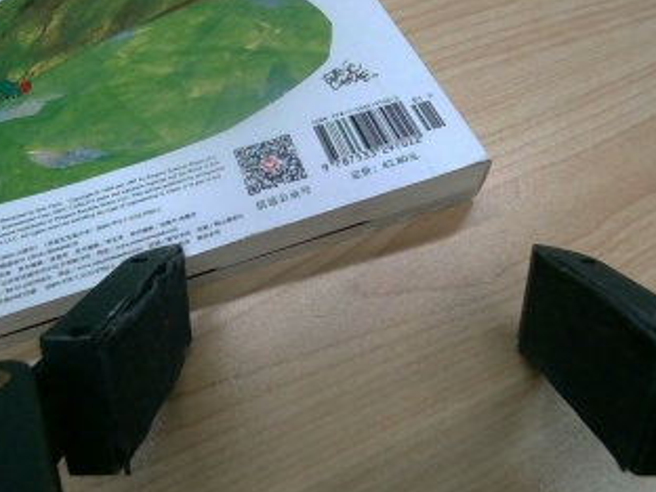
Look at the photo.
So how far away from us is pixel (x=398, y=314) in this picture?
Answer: Estimated at 10.6 centimeters.
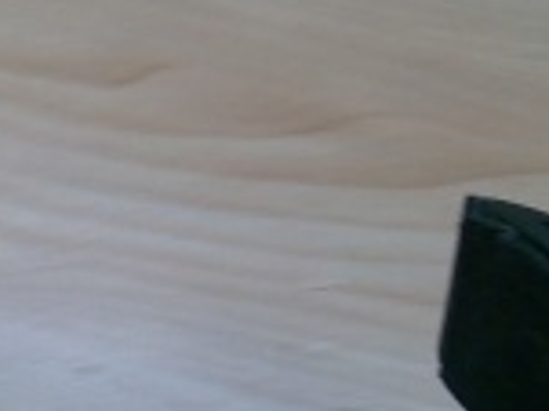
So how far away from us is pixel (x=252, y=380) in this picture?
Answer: Estimated at 15.6 centimeters.
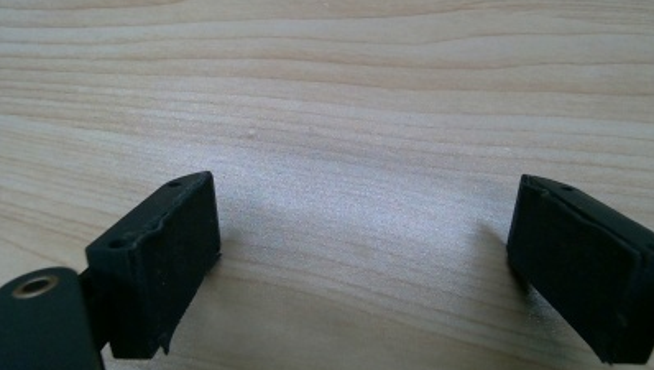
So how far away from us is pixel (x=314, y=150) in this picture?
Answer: Estimated at 11.6 centimeters.
